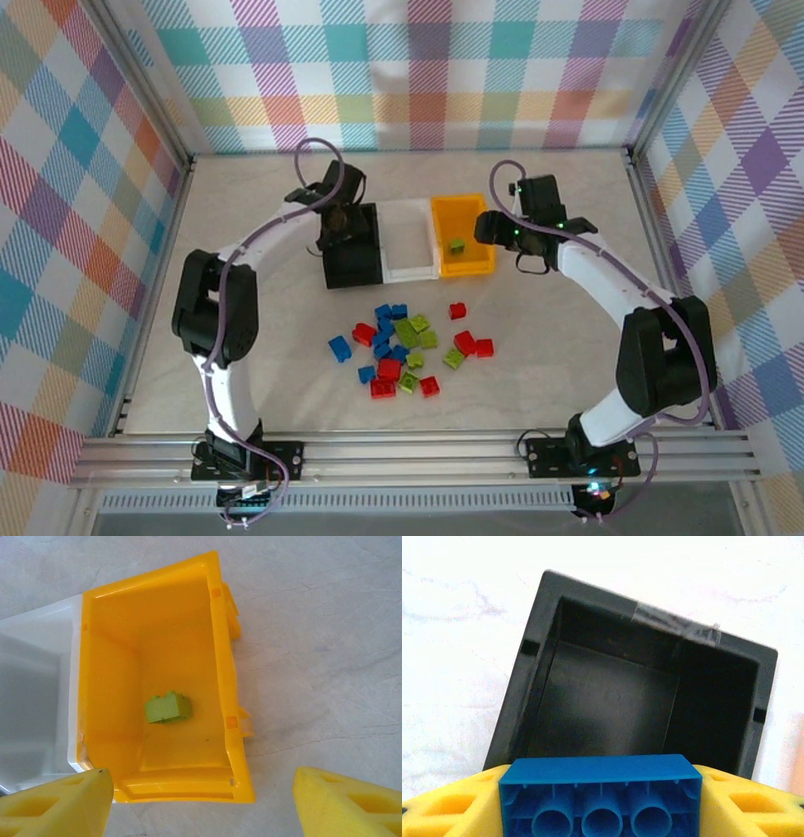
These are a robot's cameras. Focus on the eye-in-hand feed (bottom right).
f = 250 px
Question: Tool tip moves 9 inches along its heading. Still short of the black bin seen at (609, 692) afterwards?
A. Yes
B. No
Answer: B

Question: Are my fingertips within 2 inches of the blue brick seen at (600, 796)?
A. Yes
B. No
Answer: A

